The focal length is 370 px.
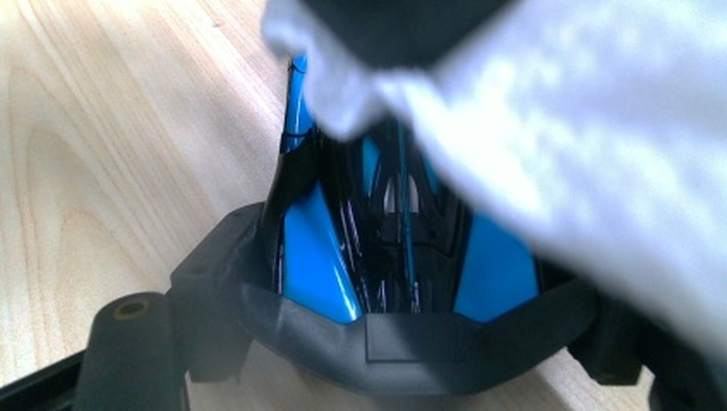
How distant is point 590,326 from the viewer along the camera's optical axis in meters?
0.063

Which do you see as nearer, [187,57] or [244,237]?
[244,237]

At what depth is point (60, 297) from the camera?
0.103 metres

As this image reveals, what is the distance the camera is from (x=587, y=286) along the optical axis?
6.3 centimetres

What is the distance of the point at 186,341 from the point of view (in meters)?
0.061

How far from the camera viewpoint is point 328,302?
6.4 centimetres

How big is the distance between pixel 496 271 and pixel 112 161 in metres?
0.128

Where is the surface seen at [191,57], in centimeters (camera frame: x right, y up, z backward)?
(-7.1, 6.1, -15.4)

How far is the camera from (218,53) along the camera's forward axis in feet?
0.509

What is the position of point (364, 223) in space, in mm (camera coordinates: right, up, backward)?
(0, -4, -71)

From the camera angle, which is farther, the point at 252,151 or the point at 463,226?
the point at 252,151

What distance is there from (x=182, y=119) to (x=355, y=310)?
0.360 ft

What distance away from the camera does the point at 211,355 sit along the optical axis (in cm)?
6.3

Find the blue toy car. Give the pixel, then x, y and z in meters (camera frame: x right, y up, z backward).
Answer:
(395,249), at (0.006, -0.008, -0.069)

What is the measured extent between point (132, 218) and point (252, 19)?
0.104m

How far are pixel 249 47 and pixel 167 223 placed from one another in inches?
3.35

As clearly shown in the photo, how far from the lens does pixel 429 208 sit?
0.072 metres
